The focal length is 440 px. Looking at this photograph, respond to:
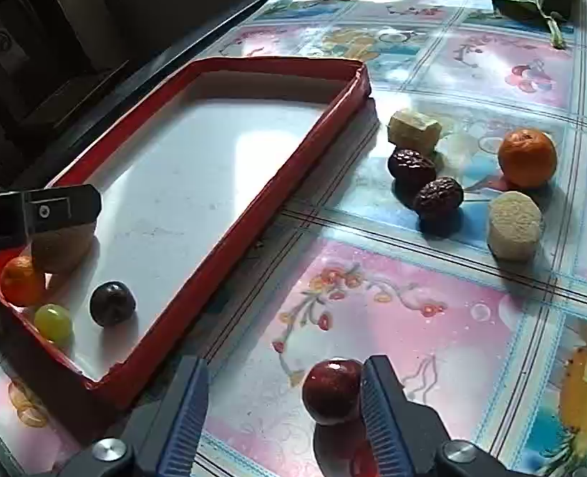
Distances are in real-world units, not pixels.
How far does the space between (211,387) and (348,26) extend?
16.41 inches

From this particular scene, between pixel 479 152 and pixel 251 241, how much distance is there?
157 millimetres

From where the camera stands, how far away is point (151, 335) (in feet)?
0.655

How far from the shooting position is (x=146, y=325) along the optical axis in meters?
0.239

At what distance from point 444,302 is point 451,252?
3.2cm

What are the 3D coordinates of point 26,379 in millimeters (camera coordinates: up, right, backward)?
(-89, -170, -233)

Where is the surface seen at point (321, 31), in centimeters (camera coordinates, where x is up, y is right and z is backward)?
(23.7, 3.3, -46.4)

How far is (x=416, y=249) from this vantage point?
9.05 inches

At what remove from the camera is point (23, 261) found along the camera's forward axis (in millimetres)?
269

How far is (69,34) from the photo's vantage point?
1.580 m

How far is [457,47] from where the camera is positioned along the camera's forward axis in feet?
1.205

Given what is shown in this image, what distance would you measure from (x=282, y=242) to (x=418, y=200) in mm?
82

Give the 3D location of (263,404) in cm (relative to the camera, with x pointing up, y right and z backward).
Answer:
(-7.7, -1.4, -19.4)

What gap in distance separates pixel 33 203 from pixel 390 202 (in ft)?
0.632

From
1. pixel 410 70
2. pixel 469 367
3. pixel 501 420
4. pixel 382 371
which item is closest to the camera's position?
pixel 382 371

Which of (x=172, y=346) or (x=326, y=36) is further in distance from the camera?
(x=326, y=36)

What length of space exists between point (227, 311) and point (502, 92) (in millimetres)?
261

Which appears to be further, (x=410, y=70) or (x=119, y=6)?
(x=119, y=6)

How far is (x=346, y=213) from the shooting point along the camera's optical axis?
10.34 inches

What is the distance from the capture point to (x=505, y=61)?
1.092 ft

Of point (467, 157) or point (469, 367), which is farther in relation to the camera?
point (467, 157)

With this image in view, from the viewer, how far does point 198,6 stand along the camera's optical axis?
1609 millimetres

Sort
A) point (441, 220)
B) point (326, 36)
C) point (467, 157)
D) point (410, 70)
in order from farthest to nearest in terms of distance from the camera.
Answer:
point (326, 36)
point (410, 70)
point (467, 157)
point (441, 220)
